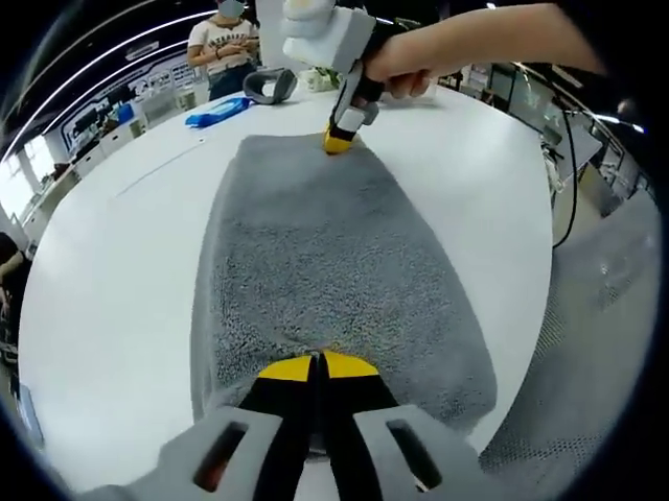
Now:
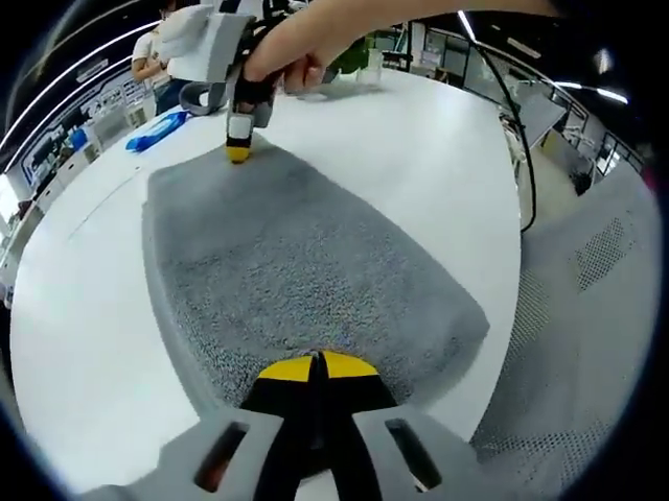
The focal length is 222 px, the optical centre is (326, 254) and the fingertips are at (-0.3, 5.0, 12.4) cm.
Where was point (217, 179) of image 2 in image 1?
[304, 163]
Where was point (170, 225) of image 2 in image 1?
[246, 189]
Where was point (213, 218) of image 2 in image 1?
[287, 197]
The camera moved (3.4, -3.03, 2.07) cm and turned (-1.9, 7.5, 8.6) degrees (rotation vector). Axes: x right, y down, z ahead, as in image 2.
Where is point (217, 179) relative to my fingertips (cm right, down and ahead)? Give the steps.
Match in image 1: (304, 163)
Lens distortion: too large to triangulate
Estimated depth ≈ 20.9 cm
Right of the camera ≈ -11.7 cm
Down from the camera ≈ -8.1 cm
From the fingertips = (right, down, depth) − fingertips = (-11.7, -8.1, 20.9) − (-0.3, 5.0, 12.4) = (-11.4, -13.1, 8.5) cm
Would closing now pinch that exact spot? no
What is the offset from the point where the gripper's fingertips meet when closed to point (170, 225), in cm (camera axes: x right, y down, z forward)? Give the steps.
Match in image 1: (246, 189)
Lens distortion: too large to triangulate
Estimated depth ≈ 16.8 cm
Right of the camera ≈ -14.4 cm
Down from the camera ≈ -2.6 cm
From the fingertips = (right, down, depth) − fingertips = (-14.4, -2.6, 16.8) − (-0.3, 5.0, 12.4) = (-14.1, -7.6, 4.4) cm
Would closing now pinch that exact spot? no
